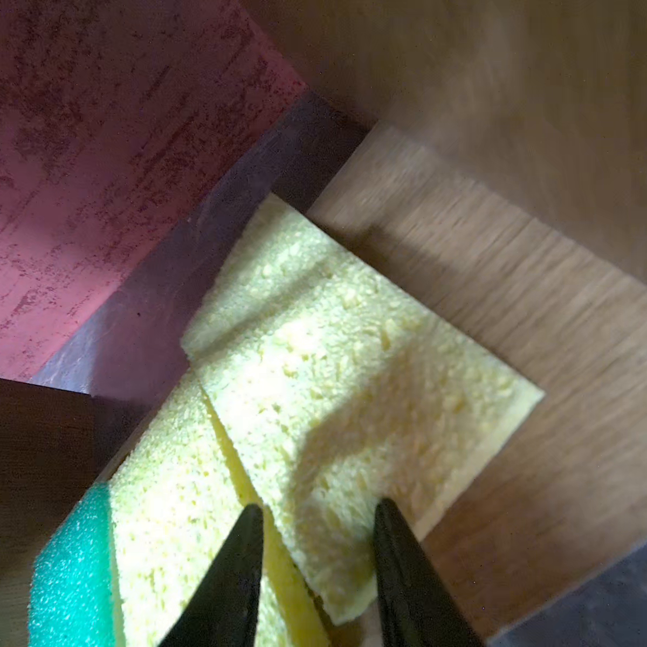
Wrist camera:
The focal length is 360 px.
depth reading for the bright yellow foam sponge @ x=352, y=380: 10.7 cm.
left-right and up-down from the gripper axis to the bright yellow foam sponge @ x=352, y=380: 1.3 cm right, then 2.3 cm up.
